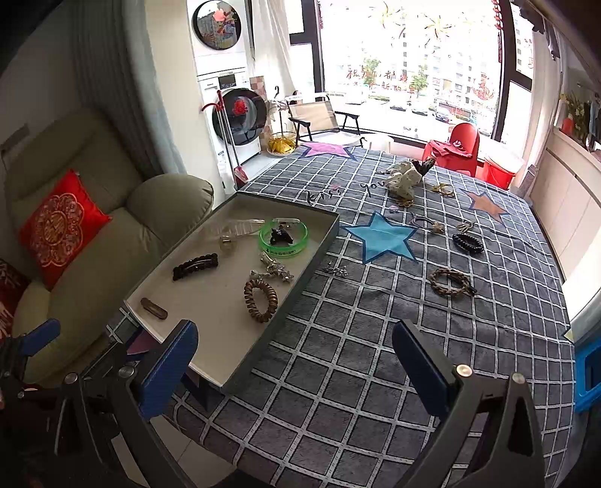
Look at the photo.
[request] Find the depth of pixel (166, 279).
A: 678 mm
B: 325 mm
[reply] B
[request] What's the camera depth reading for pixel (447, 128)?
A: 767 mm
B: 6061 mm
C: 1527 mm
D: 3043 mm
[reply] C
[request] Please estimate how far pixel (290, 130) lies from pixel (127, 212).
A: 597 mm
B: 1030 mm
C: 3057 mm
D: 1774 mm
[reply] D
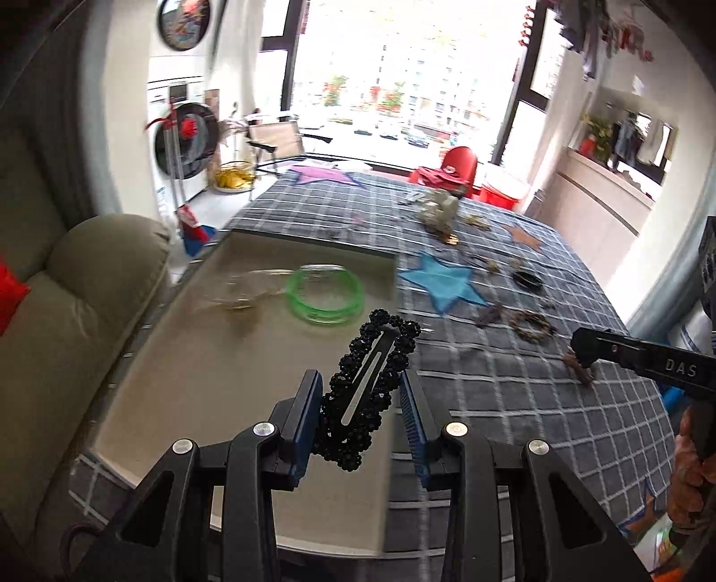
[request] Find the depth of pixel (320, 120).
A: 1804 mm
B: 953 mm
C: 503 mm
[reply] A
[request] What's the camera depth reading for pixel (287, 424)?
A: 126 mm
B: 80 mm
[reply] B
[request] Please estimate how far pixel (287, 424) lies from pixel (235, 116).
A: 980 mm
B: 2134 mm
[reply] B
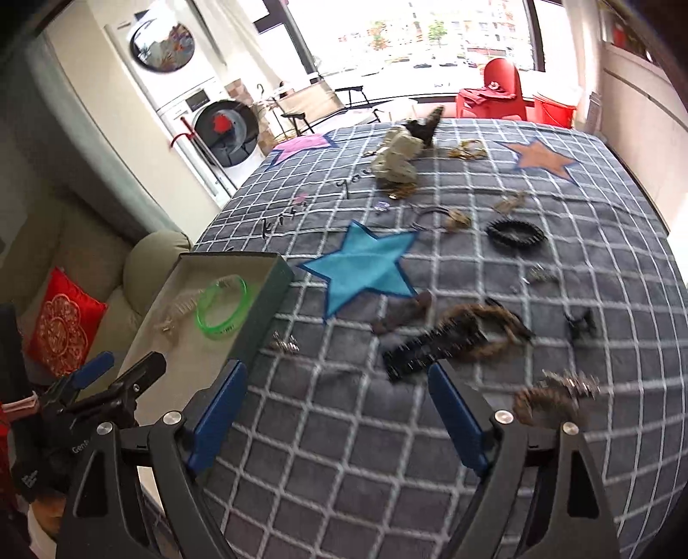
[request] Find the depth of pixel (476, 451).
A: 63 mm
B: 131 mm
[reply] A
[request] What's the camera depth reading for pixel (516, 257)?
A: 206 mm
B: 101 mm
C: 50 mm
[reply] A
[request] Please estimate how far pixel (220, 157) lies from pixel (112, 324).
A: 13522 mm
B: 6296 mm
C: 1365 mm
D: 2931 mm
[reply] C
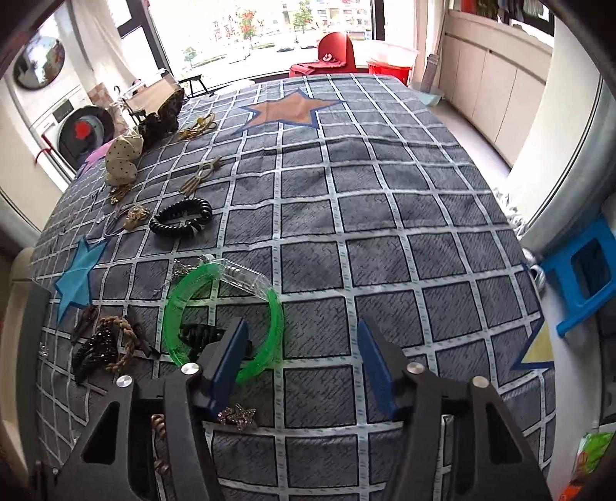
[request] Find the depth of pixel (109, 192).
A: 128 mm
B: 247 mm
[reply] B
[request] What's the camera depth reading for pixel (411, 301)?
A: 127 mm
B: 264 mm
[reply] A
[request] Please estimate how far pixel (447, 209) lies from pixel (239, 288).
A: 88 mm
B: 164 mm
[reply] B
